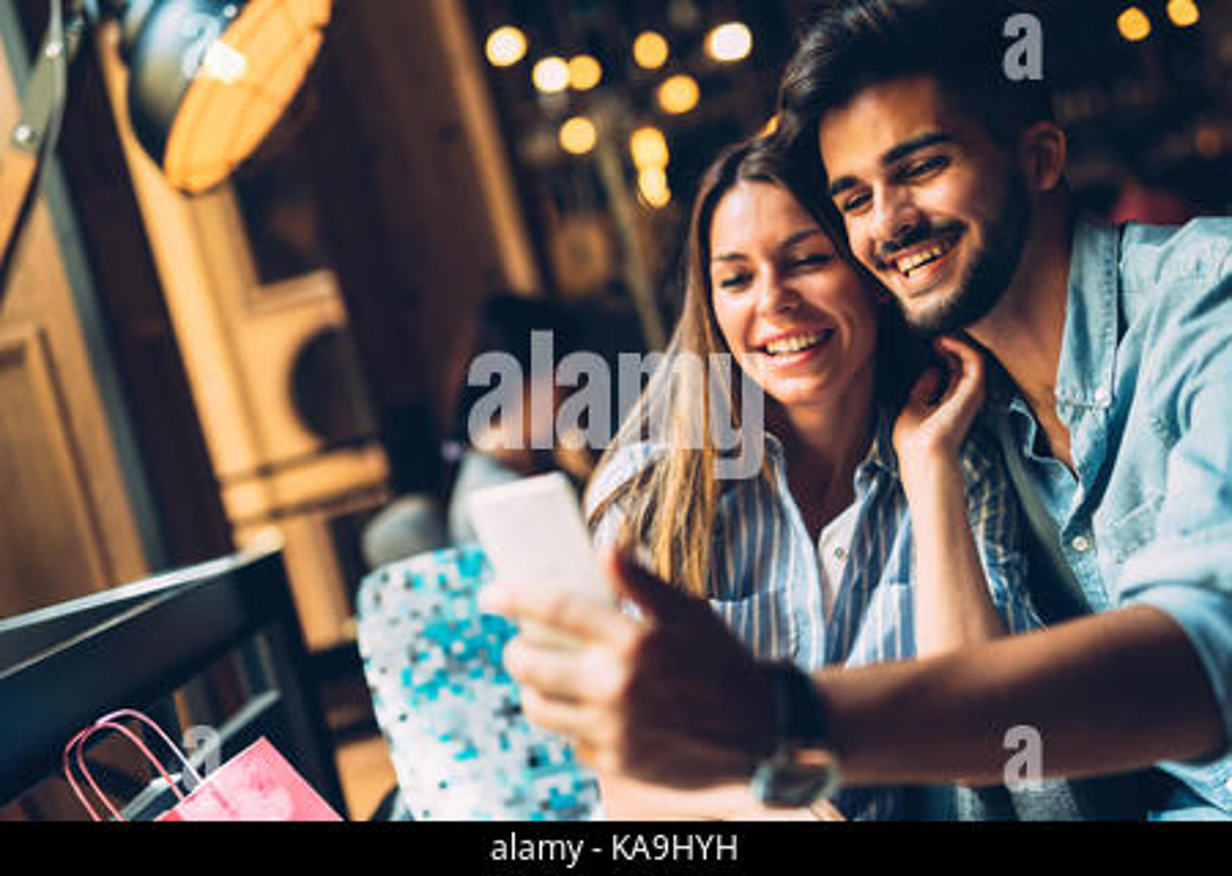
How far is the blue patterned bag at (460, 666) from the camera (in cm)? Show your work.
Edge pixels: (478, 545), (478, 820)
Actual size ≈ 33.0 cm
Size in pixels = 820 - 545 = 275 px
Focal length ≈ 1060 px
Distance from the camera = focal length · actual size / size in pixels = 1060 · 33.0 / 275 = 127.2 cm
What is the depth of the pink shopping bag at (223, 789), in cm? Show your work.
Edge pixels: (65, 746), (342, 819)
Actual size ≈ 24.9 cm
Size in pixels = √((342 - 65)² + (819 - 746)²) = 286 px
Distance from the camera = focal length · actual size / size in pixels = 1060 · 24.9 / 286 = 92.3 cm
